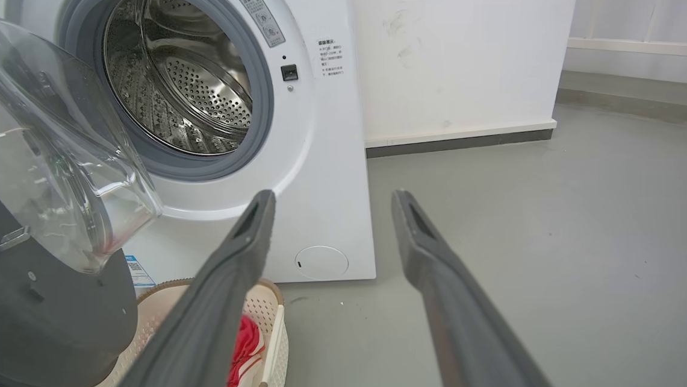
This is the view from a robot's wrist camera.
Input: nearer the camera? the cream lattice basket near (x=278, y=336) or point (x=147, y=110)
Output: the cream lattice basket near (x=278, y=336)
